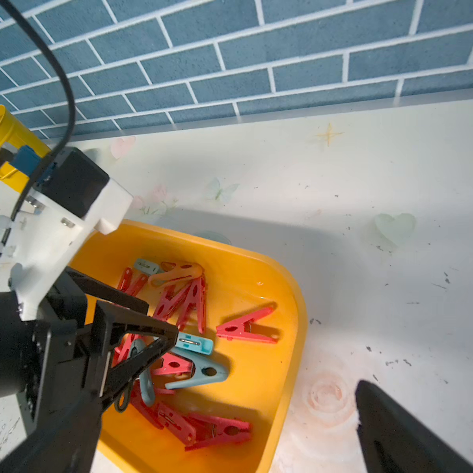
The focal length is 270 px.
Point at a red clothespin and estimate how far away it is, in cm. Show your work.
Location: (217, 431)
Endpoints: (196, 432), (250, 432)
Size in the image = 250 - 196 = 54 px
Real size ~ 4.6 cm
Depth = focal length * real size / size in the image = 270 * 4.6 / 54 = 23.0 cm
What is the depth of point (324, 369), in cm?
22.4
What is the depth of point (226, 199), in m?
0.340
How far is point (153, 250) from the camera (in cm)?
29.1
